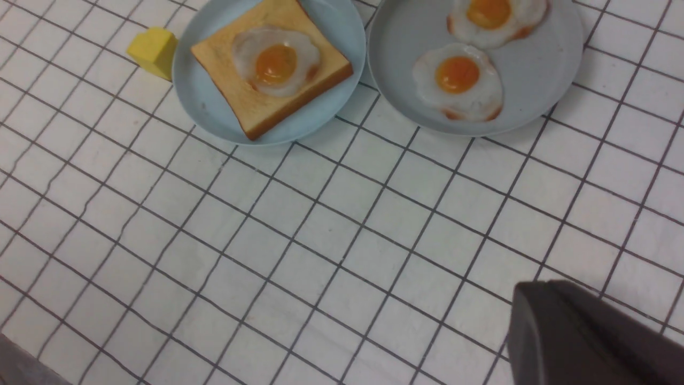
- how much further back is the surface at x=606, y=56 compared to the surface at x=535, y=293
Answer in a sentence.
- The surface at x=606, y=56 is farther by 0.339 m.
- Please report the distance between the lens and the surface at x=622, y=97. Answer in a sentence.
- Its depth is about 0.423 m.
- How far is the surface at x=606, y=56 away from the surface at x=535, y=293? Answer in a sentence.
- My estimate is 0.416 m.
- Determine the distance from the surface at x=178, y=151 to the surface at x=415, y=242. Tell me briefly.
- Straight line: 0.242 m.
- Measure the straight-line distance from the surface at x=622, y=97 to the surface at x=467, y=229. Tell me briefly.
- About 0.179 m, straight-line.
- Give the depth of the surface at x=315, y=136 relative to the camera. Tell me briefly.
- Somewhere near 0.451 m.
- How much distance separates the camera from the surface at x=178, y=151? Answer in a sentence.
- Its depth is about 0.466 m.
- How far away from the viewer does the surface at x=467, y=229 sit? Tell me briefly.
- Around 0.406 m.
